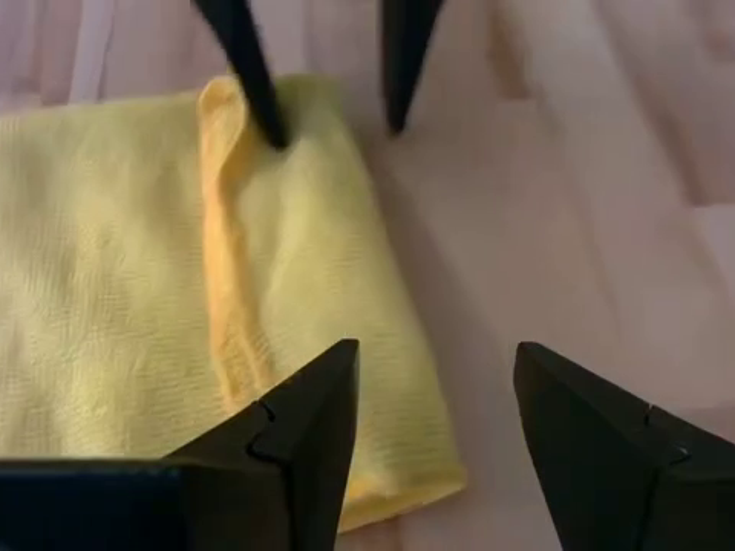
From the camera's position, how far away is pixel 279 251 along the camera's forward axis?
155 mm

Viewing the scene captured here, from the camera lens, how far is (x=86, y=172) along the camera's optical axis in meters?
0.176

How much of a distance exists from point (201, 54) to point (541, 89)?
13.8 centimetres

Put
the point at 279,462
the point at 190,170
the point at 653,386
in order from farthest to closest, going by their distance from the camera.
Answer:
the point at 190,170 > the point at 653,386 > the point at 279,462

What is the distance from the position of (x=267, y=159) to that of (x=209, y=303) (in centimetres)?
5.3

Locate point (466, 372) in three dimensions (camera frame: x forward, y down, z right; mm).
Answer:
(147, 29, 30)

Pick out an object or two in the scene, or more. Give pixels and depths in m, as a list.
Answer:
- low ridge (222, 260): 0.155 m

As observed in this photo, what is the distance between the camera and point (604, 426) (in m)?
0.067

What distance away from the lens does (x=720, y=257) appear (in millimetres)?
166

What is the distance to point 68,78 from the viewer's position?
0.195m

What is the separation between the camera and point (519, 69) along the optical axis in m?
0.203

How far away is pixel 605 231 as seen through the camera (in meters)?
0.169

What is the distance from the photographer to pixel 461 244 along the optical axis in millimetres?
167

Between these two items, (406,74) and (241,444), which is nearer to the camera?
(241,444)

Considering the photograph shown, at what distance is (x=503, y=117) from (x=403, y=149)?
43 mm

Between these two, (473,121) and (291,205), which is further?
(473,121)

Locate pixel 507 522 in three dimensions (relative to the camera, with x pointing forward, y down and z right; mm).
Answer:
(130, 66, 38)

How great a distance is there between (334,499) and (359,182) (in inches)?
4.21
